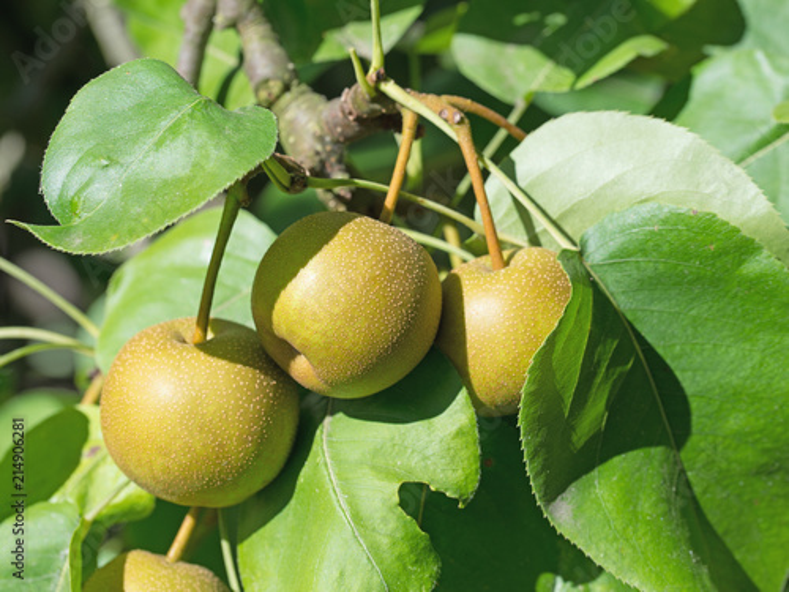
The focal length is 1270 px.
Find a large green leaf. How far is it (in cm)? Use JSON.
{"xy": [142, 155], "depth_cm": 37.7}
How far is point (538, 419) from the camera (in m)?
0.400
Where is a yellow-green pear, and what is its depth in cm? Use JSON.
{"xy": [198, 412], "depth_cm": 41.3}
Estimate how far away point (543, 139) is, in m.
0.478
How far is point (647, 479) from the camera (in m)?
0.421
